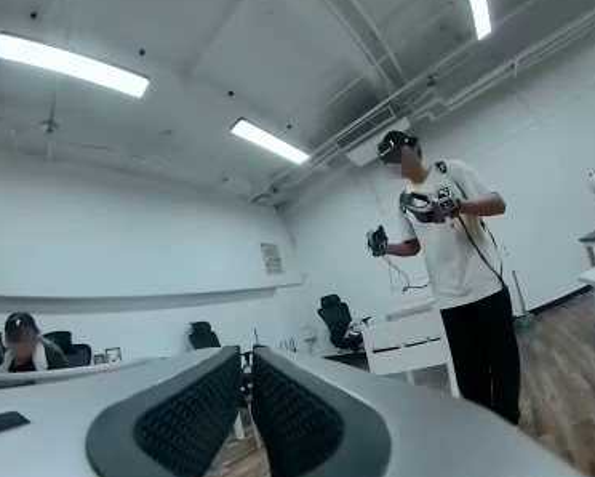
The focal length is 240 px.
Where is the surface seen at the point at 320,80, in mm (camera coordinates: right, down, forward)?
(357, -1967, 2705)

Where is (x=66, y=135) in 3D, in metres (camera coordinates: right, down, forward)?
(-2.358, -1.071, 1.644)

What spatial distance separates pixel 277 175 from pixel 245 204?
0.759 m

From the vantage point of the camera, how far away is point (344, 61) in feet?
8.297

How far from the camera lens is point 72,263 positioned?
1.691 meters

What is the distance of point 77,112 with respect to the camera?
1.635 m

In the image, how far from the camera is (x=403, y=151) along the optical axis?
3.721 ft

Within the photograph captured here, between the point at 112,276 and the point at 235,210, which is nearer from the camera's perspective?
the point at 112,276

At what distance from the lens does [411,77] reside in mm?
3124

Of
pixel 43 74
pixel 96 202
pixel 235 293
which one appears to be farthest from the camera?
pixel 235 293

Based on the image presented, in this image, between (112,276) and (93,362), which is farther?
(112,276)

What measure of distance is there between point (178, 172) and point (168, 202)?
17.52 inches

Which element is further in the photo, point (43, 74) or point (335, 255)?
point (335, 255)

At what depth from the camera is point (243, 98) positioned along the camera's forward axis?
8.336ft

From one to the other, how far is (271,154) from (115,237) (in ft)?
8.215

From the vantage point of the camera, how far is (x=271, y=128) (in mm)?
3159

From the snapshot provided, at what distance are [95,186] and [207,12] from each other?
2200 millimetres

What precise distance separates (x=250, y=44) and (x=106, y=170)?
2216 millimetres

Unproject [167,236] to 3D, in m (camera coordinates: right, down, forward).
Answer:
(-1.590, -0.015, 2.660)

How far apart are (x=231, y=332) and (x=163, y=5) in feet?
12.011

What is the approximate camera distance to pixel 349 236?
4063 millimetres

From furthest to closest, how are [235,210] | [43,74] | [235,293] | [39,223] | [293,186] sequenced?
[293,186] > [235,210] > [235,293] > [39,223] > [43,74]

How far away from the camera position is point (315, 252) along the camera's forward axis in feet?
14.445
